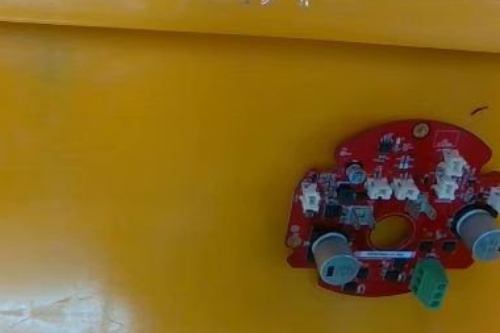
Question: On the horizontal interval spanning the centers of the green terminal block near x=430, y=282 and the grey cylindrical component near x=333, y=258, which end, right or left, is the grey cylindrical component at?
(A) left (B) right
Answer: (A) left

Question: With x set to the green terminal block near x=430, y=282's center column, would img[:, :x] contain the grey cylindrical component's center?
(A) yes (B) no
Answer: (A) yes

